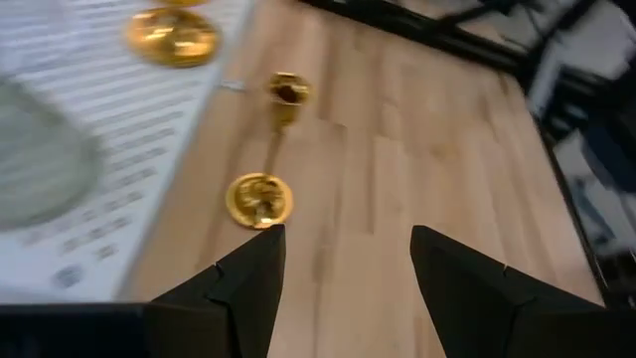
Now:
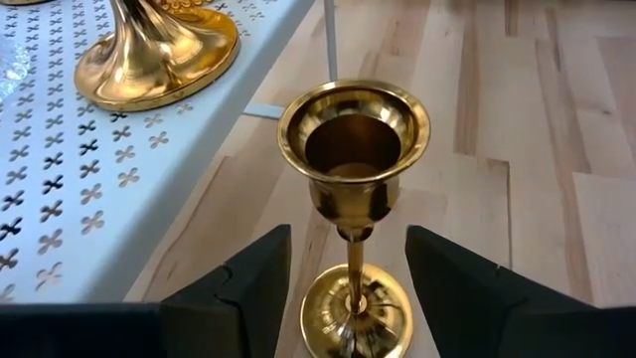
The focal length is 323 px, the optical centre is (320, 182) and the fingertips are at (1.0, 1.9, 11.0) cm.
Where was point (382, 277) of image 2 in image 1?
[276, 180]
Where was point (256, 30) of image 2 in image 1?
[225, 31]
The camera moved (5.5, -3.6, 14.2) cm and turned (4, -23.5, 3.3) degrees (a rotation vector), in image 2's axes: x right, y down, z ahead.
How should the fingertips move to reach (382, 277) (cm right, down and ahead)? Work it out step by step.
Same point in image 1: (276, 180)
Lens distortion: small
With the camera's turn undone = (276, 180) rotated by (-4, 23.5, -3.3) degrees = (412, 202)
Parallax in y = 202 - 277 = -75 px
Pixels from centre = 202 - 182 = 20 px
Depth = (focal length * move down - pixels from centre * move ahead) / parallax = (323 * (-3.6) - 20 * 14.2) / (-75) = (-1162.8 - 284) / (-75) = -1446.8 / (-75) = 19.3 cm
Right of the camera = (x - centre x) * depth / focal length = (382 - 320) * 19.3 / 323 = 3.7 cm
Down from the camera = (y - centre y) * depth / focal length = (277 - 182) * 19.3 / 323 = 5.7 cm
From the fingertips = (right, down, depth) - fingertips = (3.7, 5.7, 19.3) - (1.0, 1.9, 11.0) = (2.7, 3.8, 8.3) cm
Between the fingers? no
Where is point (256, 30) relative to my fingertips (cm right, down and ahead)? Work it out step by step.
Same point in image 1: (225, 31)
Lens distortion: small
With the camera's turn undone = (225, 31) rotated by (-4, 23.5, -3.3) degrees = (354, 64)
Parallax in x = 354 - 256 = 98 px
Pixels from centre = 354 - 320 = 34 px
Depth = (focal length * move right - pixels from centre * move ahead) / parallax = (323 * 5.5 - 34 * 14.2) / 98 = (1776.5 - 482.8) / 98 = 1293.7 / 98 = 13.2 cm
Right of the camera = (x - centre x) * depth / focal length = (256 - 320) * 13.2 / 323 = -2.6 cm
Down from the camera = (y - centre y) * depth / focal length = (30 - 182) * 13.2 / 323 = -6.2 cm
From the fingertips = (right, down, depth) - fingertips = (-2.6, -6.2, 13.2) - (1.0, 1.9, 11.0) = (-3.6, -8.1, 2.2) cm
Between the fingers? no
